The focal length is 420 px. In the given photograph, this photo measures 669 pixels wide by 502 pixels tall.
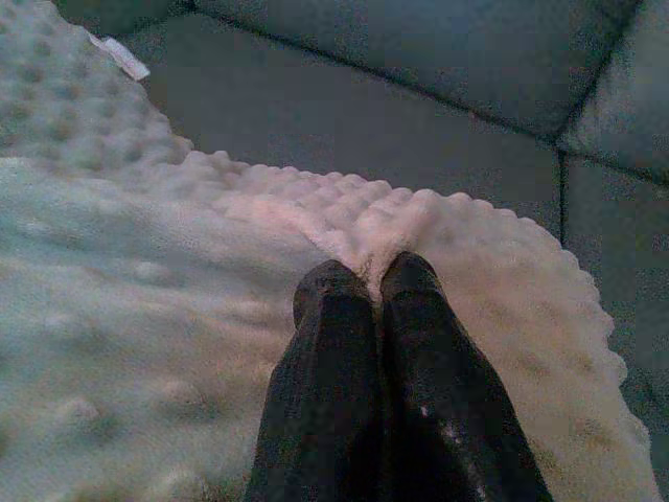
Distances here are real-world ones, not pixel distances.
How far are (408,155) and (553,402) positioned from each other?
36.1 cm

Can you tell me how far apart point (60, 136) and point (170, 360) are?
0.123 metres

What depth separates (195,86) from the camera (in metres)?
0.449

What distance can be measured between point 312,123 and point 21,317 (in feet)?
1.256

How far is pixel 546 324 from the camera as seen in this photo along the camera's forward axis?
11.7 cm

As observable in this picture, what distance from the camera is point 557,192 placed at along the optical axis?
0.442 metres

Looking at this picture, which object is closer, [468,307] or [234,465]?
[234,465]

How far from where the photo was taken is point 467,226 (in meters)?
0.145

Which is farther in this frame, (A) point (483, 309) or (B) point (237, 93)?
(B) point (237, 93)

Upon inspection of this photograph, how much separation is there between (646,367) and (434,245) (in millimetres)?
290

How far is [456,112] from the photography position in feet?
1.648

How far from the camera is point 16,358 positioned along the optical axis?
0.077 metres

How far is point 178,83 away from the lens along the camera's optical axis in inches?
17.59

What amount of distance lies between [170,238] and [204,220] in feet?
0.036

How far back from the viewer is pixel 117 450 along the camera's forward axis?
0.072 meters

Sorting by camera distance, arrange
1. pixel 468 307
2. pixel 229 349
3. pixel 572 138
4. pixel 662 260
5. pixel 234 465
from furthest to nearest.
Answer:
pixel 572 138 > pixel 662 260 > pixel 468 307 > pixel 229 349 > pixel 234 465

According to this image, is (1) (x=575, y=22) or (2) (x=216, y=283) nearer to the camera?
(2) (x=216, y=283)

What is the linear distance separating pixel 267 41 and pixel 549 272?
1.691 feet

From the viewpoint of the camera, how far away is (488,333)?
4.29 inches

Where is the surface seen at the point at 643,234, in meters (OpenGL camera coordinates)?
(0.306, 0.011, -0.415)

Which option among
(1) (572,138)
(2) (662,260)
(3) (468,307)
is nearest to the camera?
(3) (468,307)

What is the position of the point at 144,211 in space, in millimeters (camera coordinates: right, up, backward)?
(-52, 9, -115)

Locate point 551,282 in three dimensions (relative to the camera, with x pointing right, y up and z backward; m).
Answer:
(0.069, -0.012, -0.133)
